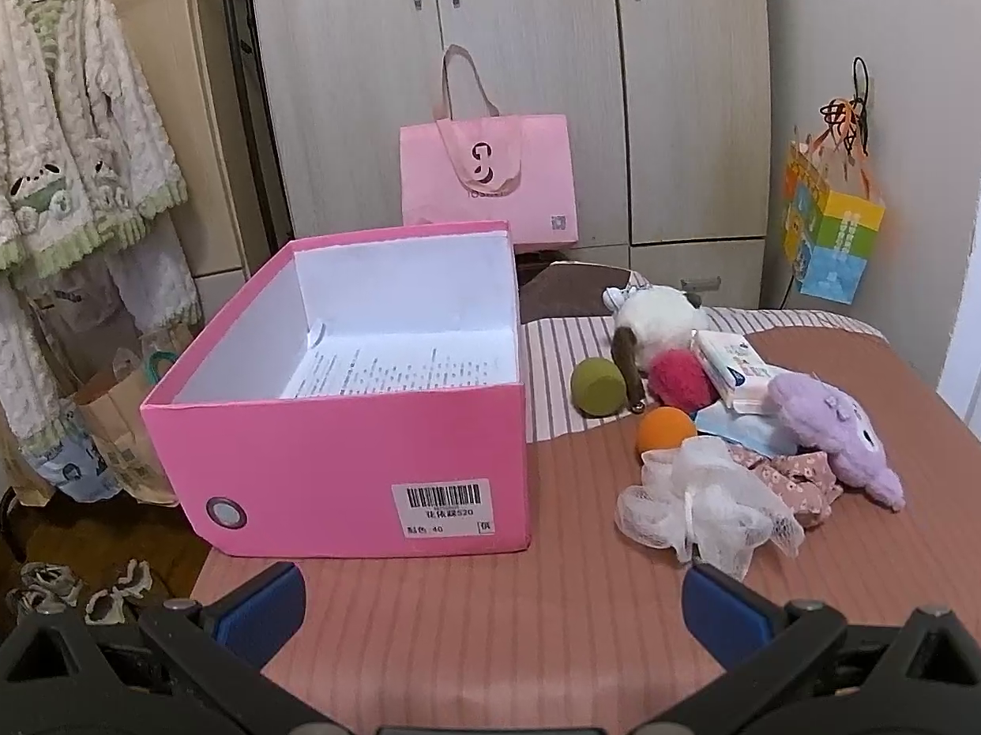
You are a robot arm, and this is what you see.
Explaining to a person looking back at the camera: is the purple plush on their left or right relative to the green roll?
Left.
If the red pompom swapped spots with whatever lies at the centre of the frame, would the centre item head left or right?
Right.
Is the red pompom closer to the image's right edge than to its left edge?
Yes.
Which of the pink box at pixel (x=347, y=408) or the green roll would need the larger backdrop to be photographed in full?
The pink box.
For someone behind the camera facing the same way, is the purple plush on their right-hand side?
Yes.
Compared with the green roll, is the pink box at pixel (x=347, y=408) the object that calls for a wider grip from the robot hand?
Yes.
